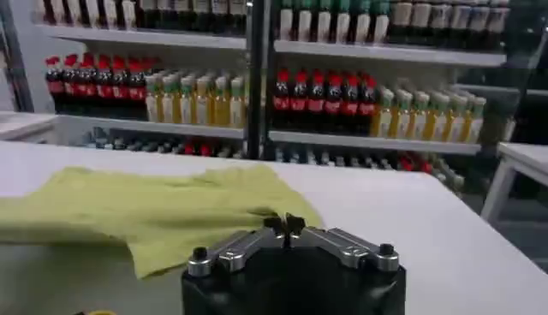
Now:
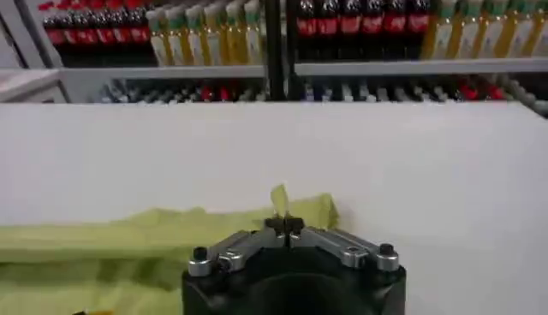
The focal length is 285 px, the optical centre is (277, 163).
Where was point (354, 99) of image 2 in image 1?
[318, 163]
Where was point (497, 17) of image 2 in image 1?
[422, 112]
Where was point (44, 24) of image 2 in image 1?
[47, 75]
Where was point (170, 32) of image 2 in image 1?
[165, 94]
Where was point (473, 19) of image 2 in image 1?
[405, 111]
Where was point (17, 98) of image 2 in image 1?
[18, 138]
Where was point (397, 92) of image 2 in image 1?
[352, 160]
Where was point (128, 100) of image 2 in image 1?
[113, 147]
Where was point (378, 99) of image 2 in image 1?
[336, 164]
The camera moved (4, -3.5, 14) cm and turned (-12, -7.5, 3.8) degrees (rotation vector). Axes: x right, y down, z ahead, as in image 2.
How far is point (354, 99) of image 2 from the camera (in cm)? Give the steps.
Same point in image 1: (318, 163)
Lens distortion: small
With the camera's turn undone = (318, 163) rotated by (12, 7.5, -3.8) degrees = (356, 97)
Parallax in x = 356 - 354 = 2 px, too small to triangulate
Depth by eye: about 107.9 cm
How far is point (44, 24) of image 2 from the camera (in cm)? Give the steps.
Same point in image 1: (47, 75)
Lens distortion: small
With the camera's turn undone = (47, 75) rotated by (12, 7.5, -3.8) degrees = (81, 31)
Parallax in x = 81 - 44 = 37 px
Pixels from centre = 81 - 277 = -196 px
Depth = (focal length * move right - pixels from centre * move ahead) / parallax = (285 * 4 - (-196) * 14) / 37 = (1140 - (-2744)) / 37 = 3884 / 37 = 105.0 cm
